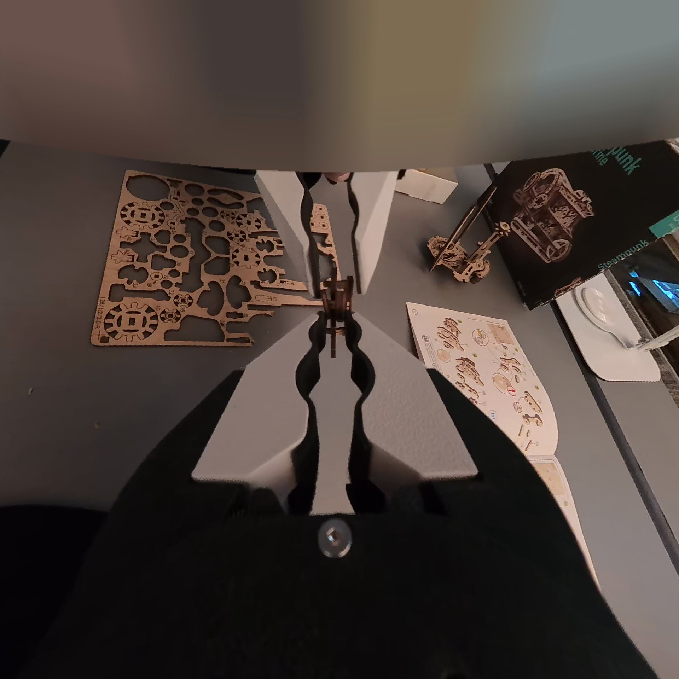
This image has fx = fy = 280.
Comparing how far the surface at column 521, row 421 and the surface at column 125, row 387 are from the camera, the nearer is the surface at column 125, row 387.
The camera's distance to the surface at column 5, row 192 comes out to twenty centimetres.
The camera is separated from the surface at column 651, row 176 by twenty-six centimetres.
